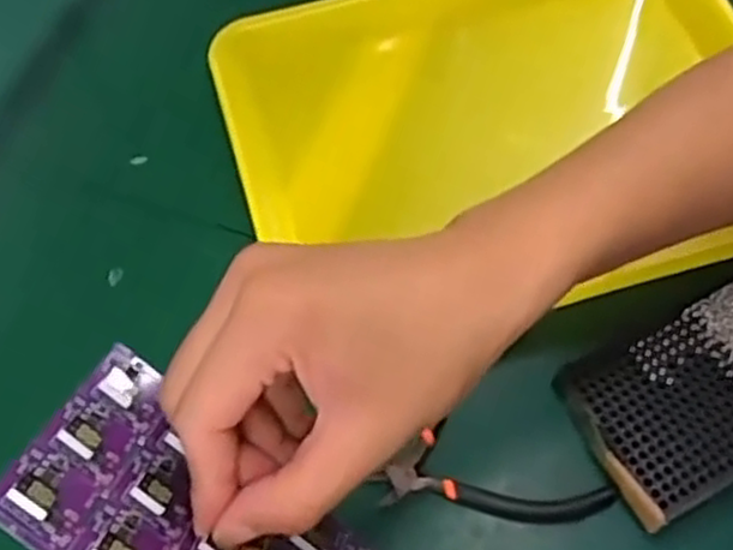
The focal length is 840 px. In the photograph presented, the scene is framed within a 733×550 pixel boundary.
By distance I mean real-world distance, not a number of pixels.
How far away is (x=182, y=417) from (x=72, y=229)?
0.303 meters

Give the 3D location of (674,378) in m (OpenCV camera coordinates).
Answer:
(0.162, 0.054, 0.435)

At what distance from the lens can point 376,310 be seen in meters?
0.264

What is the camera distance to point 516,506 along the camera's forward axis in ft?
1.374

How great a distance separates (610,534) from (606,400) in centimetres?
6.6

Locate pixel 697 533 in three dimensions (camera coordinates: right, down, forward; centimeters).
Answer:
(16.3, 12.6, 41.1)

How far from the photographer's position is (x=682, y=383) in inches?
17.08

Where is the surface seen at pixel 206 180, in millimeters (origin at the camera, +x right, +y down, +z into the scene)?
(-96, -57, 505)

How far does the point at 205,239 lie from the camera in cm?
50.7

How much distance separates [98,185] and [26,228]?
54 millimetres

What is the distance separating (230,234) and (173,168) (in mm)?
55

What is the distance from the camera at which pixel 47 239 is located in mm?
526

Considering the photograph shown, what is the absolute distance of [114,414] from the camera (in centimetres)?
29.4

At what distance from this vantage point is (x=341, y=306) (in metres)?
0.258

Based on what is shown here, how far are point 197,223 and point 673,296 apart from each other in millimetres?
279

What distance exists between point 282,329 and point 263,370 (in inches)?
0.59

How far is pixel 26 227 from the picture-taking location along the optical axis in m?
0.530

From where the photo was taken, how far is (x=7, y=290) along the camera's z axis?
1.708 ft
